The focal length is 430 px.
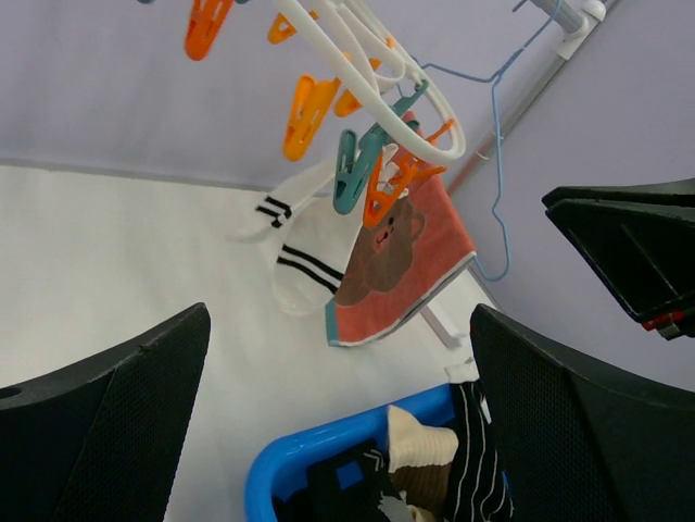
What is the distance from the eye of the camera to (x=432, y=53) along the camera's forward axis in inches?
28.18

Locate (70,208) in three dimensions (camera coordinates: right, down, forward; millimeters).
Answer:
(-338, -67, 512)

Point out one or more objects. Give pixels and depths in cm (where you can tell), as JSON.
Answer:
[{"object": "pale-blue wire hanger", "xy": [500, 164]}, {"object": "orange bear-print cloth", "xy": [396, 261], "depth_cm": 56.4}]

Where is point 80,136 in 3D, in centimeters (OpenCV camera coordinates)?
(-35.1, -16.6, 55.3)

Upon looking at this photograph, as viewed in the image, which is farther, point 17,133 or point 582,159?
point 582,159

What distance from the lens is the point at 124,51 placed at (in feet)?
1.646

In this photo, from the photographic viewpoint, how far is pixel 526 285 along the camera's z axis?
3.018 ft

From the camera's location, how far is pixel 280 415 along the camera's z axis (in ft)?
1.521

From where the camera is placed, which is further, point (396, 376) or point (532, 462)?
point (396, 376)

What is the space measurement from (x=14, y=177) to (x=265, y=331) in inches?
13.74

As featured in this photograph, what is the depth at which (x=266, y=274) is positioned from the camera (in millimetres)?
605

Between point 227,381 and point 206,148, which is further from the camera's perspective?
point 206,148

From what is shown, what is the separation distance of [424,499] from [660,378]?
59.4 centimetres

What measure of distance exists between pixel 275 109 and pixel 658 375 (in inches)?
31.19

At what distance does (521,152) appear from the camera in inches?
36.32

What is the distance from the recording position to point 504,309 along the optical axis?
957mm

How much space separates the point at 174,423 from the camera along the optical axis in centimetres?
11.7

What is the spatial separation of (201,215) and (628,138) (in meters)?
0.757
